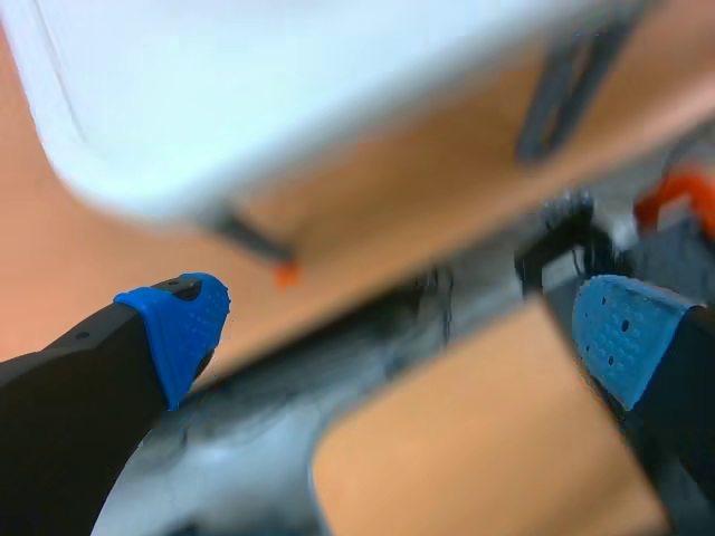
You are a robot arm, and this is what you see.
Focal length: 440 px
The spot at (489, 375) sits 36.0 cm from the camera.
Comparing the spot at (305, 55) with the spot at (555, 344), the object at greater depth is the spot at (555, 344).
The vector from the spot at (428, 86) to the spot at (117, 105) has a length of 15.4 cm.
Going straight from the spot at (555, 344) to the spot at (489, 375) covers 5.8 cm.
Relative to the camera, the spot at (306, 40) sits at a depth of 20.9 cm.
In camera coordinates, the spot at (117, 105) has a depth of 21.8 cm.
